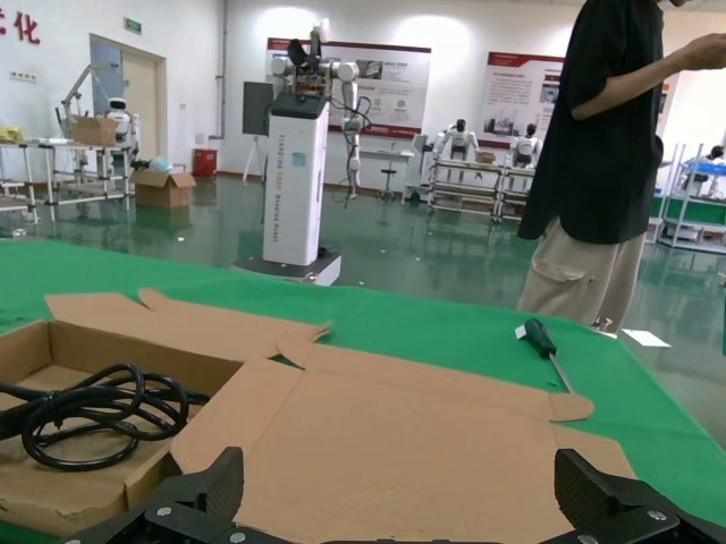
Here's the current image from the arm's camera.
[INFO] which nearer the lid near (397, 431) vs the person near (601, 159): The lid
[INFO] point (159, 240) depth (from camera): 144 inches
[INFO] point (495, 449) depth from viewpoint: 14 inches
[INFO] nearest pick (point (285, 228), point (52, 521)): Point (52, 521)
[INFO] real distance the person near (601, 159) to the lid near (397, 431): 43 inches
[INFO] sensor-to-point (252, 246) distance: 149 inches
[INFO] distance camera to point (499, 244): 186 inches
[INFO] point (590, 42) depth (from camera): 43 inches
